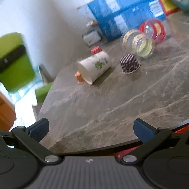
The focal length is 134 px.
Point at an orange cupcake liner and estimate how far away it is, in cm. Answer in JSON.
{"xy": [79, 76], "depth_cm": 40.2}
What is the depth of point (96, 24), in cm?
57.2
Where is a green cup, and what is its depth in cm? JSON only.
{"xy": [18, 72], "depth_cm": 16.7}
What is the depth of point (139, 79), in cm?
27.0
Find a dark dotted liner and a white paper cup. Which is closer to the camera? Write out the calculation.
Dark dotted liner: at (129, 64), depth ≈ 29.6 cm
White paper cup: at (94, 67), depth ≈ 33.8 cm
Depths: 29.6 < 33.8
Closer: dark dotted liner
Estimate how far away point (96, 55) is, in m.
0.356
